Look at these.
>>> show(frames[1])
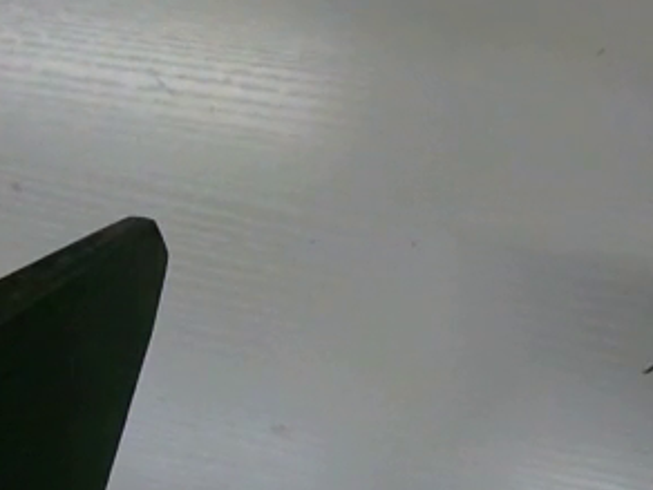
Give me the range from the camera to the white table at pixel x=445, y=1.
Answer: Approx. 32.1 cm
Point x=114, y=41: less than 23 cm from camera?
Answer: No
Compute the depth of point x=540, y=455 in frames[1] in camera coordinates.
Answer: Approx. 33.5 cm
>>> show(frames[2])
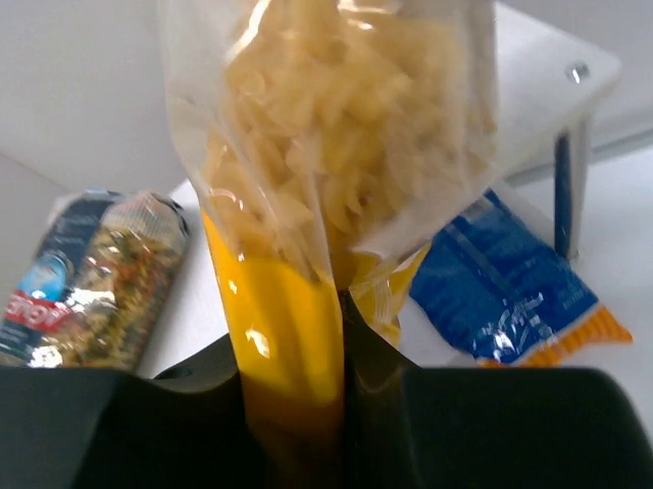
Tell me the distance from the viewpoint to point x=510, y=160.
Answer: Approx. 23.9 cm
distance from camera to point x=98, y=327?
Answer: Approx. 27.8 cm
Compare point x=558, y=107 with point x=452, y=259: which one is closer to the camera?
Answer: Point x=558, y=107
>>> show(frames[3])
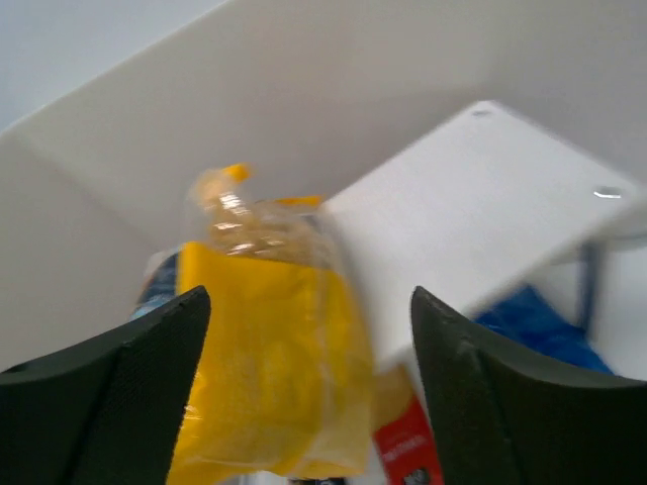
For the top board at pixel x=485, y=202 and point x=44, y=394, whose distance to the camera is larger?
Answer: The top board at pixel x=485, y=202
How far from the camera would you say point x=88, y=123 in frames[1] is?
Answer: Approx. 35.3 cm
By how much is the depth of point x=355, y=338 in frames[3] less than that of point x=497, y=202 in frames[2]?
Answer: 17.4 cm
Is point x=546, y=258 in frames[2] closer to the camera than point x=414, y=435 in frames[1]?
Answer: No
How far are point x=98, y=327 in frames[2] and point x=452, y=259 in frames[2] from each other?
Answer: Approx. 35.7 cm
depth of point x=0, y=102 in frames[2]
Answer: Approx. 41.4 cm
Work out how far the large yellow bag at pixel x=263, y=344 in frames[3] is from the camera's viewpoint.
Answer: Approx. 25.0 cm
